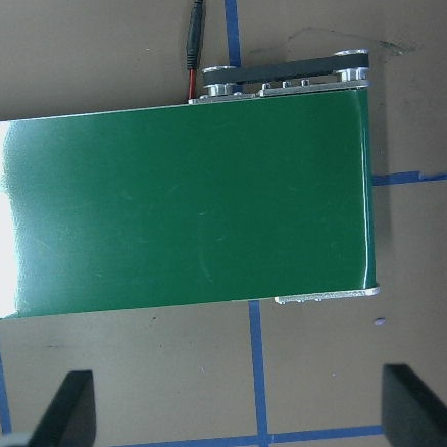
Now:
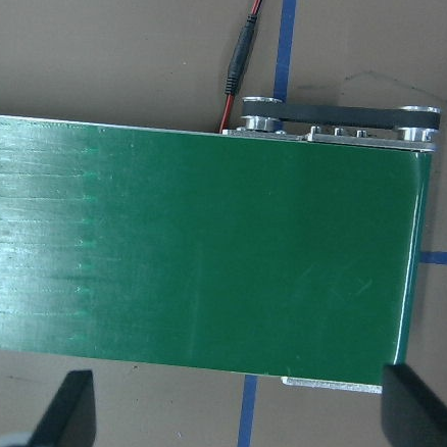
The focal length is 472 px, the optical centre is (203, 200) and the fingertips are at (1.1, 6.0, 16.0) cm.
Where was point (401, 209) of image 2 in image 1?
[350, 142]
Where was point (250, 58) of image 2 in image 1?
[204, 35]
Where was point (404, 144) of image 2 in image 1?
[342, 84]
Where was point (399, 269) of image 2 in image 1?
[358, 194]
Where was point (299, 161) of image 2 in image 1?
[257, 115]
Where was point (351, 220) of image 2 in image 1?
[310, 158]
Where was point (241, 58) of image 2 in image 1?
[195, 36]
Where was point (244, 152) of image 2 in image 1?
[209, 116]
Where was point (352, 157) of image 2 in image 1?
[300, 104]
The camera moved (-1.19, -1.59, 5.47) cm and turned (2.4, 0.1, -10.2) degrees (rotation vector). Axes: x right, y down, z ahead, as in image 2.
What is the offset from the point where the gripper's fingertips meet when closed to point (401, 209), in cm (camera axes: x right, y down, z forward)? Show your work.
Match in image 1: (350, 142)
Lens distortion: small
Without the rotation = (350, 142) rotated by (-2.4, -0.1, 10.2) degrees = (355, 189)
Shift in x = 355 - 401 = -46 px
Pixels from centre = 355 - 203 = 152 px
Depth = (focal length * move right - pixels from centre * move ahead) / shift = (472 * (-1.19) - 152 * 5.47) / (-46) = (-561.68 - 831.44) / (-46) = -1393.12 / (-46) = 30.3 cm
Right of the camera = (x - centre x) * depth / focal length = (401 - 203) * 30.3 / 472 = 12.7 cm
Down from the camera = (y - centre y) * depth / focal length = (209 - 200) * 30.3 / 472 = 0.6 cm
Offset = (right, down, depth) - fingertips = (12.7, 0.6, 30.3) - (1.1, 6.0, 16.0) = (11.6, -5.4, 14.3) cm
Would closing now pinch that exact spot? no
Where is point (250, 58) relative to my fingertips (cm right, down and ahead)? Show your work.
Match in image 1: (204, 35)
Lens distortion: small
Without the rotation = (204, 35) rotated by (-2.4, -0.1, 10.2) degrees = (230, 59)
Shift in x = 230 - 250 = -20 px
Pixels from centre = 230 - 203 = 27 px
Depth = (focal length * move right - pixels from centre * move ahead) / shift = (472 * (-1.19) - 27 * 5.47) / (-20) = (-561.68 - 147.69) / (-20) = -709.37 / (-20) = 35.5 cm
Right of the camera = (x - centre x) * depth / focal length = (250 - 203) * 35.5 / 472 = 3.5 cm
Down from the camera = (y - centre y) * depth / focal length = (58 - 200) * 35.5 / 472 = -10.7 cm
Offset = (right, down, depth) - fingertips = (3.5, -10.7, 35.5) - (1.1, 6.0, 16.0) = (2.4, -16.7, 19.5) cm
Would closing now pinch that exact spot? no
